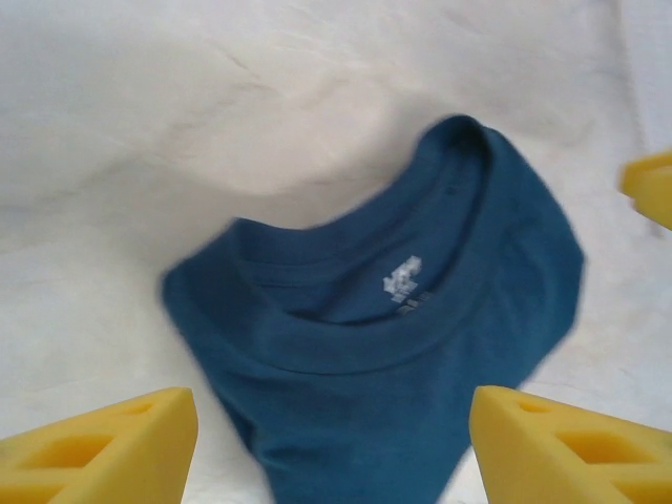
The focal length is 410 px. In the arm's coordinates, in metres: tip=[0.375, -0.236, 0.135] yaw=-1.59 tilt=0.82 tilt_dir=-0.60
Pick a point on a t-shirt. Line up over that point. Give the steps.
T-shirt: pixel (389, 358)
Going straight down, the gripper lands at: (230, 381)
Error right in the image ~ 0.072 m
Error up in the image ~ 0.006 m
Image right, in the arm's axes = (cos(yaw), sin(yaw)) = (cos(-1.59), sin(-1.59)) = (-0.019, -1.000)
Image up, in the arm's axes = (-sin(yaw), cos(yaw)) = (1.000, -0.019)
Move = error right * image right + error up * image up = 0.072 * (-0.019, -1.000) + 0.006 * (1.000, -0.019) = (0.005, -0.072) m
Goal = tip + move = (0.375, -0.236) + (0.005, -0.072) = (0.380, -0.308) m
Length of the move = sqrt(0.005**2 + (-0.072)**2) = 0.072 m
Lined up to begin with (within 0.02 m)? 0.072 >= 0.02, so no
